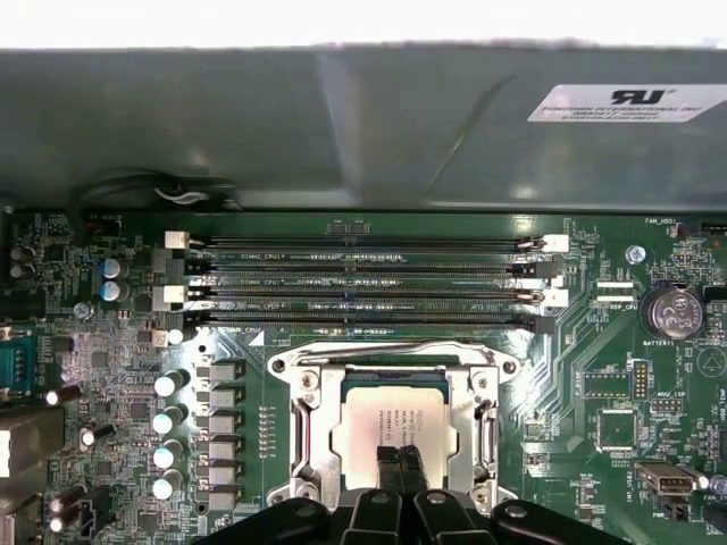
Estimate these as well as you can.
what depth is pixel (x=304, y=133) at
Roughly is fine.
The depth is 10cm.

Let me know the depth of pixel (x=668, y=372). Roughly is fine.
That's 18cm.

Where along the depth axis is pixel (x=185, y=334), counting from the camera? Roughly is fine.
18cm, roughly.

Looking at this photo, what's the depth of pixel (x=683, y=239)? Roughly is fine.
Approximately 18cm.

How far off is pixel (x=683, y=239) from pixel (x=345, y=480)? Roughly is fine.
~17cm

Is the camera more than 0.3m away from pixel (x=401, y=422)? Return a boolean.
False

